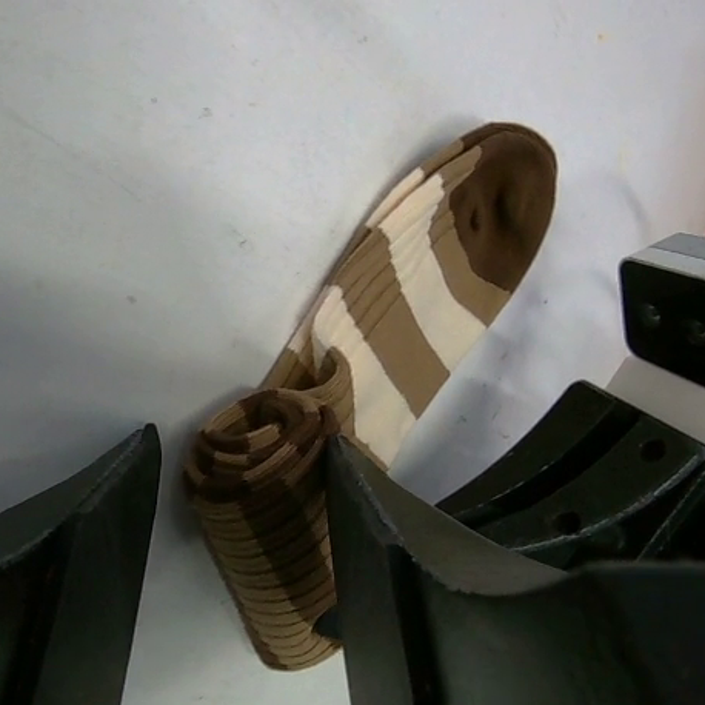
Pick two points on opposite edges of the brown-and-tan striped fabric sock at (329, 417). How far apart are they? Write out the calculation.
True size ≈ 16.4 cm
Opposite edges: (236, 602), (475, 129)
Size in the image = √((475 - 236)² + (602 - 129)²) = 530 px
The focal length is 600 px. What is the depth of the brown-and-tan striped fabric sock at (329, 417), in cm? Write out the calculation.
Distance from the camera = focal length × true size / size in the image = 600 × 16.4 / 530 = 18.6 cm
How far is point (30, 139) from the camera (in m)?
0.12
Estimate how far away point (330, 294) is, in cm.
18.1
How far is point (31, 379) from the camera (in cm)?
13.1
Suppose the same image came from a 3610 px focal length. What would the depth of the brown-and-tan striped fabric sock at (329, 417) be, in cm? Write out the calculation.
Distance from the camera = focal length × true size / size in the image = 3610 × 16.4 / 530 = 111.7 cm
